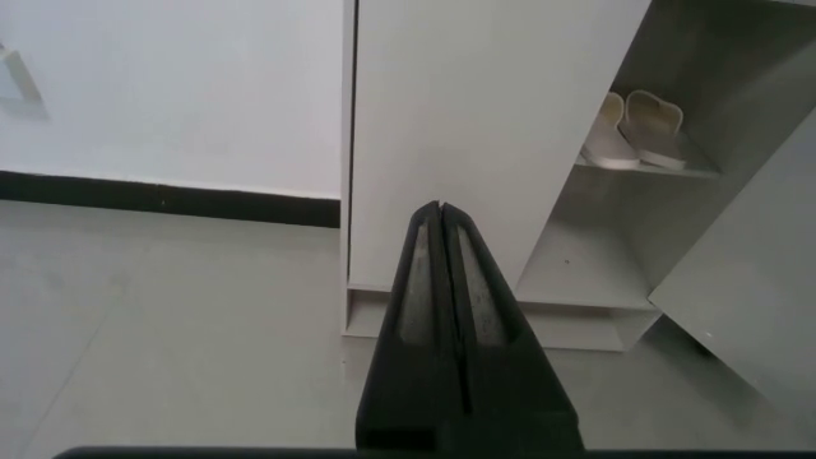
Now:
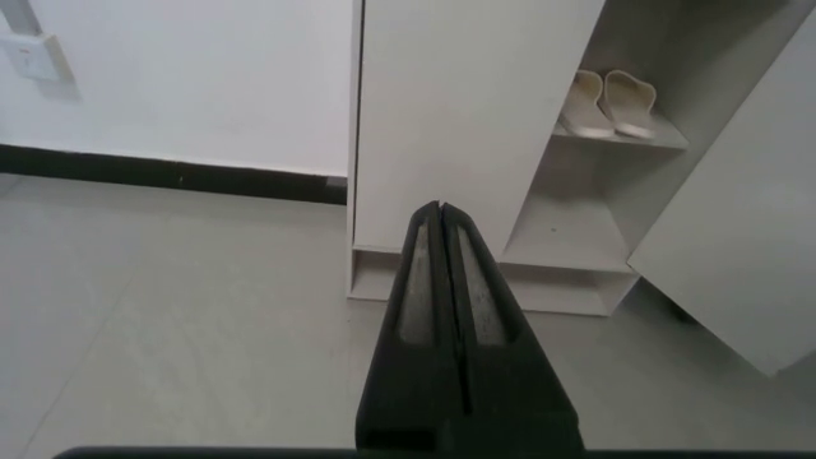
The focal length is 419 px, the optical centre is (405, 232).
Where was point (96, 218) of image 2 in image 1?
[69, 247]
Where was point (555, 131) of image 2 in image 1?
[578, 158]
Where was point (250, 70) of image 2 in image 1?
[234, 88]
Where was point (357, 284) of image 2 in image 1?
[353, 322]
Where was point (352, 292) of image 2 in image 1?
[347, 330]
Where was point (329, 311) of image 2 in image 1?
[322, 352]
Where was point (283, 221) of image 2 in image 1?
[273, 248]
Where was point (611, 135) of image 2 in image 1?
[635, 166]
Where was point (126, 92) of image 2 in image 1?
[100, 111]
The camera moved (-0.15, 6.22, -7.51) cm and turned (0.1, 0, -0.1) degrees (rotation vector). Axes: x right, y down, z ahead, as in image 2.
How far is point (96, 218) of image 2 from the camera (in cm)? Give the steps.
In image 1: (69, 247)
Lens distortion: small
Corrected for the turn = (69, 247) rotated by (-0.1, 0, 0.1) degrees = (69, 247)
Disparity in y = 247 - 218 = 29 px
Pixels from centre = 247 - 232 = 15 px
Depth = (focal length * move down - pixels from centre * move ahead) / disparity = (419 * 6.22 - 15 * (-7.51)) / 29 = (2606.18 - (-112.65)) / 29 = 2718.83 / 29 = 93.8 cm
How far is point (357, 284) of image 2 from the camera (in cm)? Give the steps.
In image 1: (353, 322)
Lens distortion: small
Corrected for the turn = (353, 322) rotated by (-0.1, 0, 0.1) degrees = (353, 323)
Disparity in y = 323 - 284 = 39 px
Pixels from centre = 323 - 232 = 91 px
Depth = (focal length * move down - pixels from centre * move ahead) / disparity = (419 * 6.22 - 91 * (-7.51)) / 39 = (2606.18 - (-683.41)) / 39 = 3289.59 / 39 = 84.3 cm
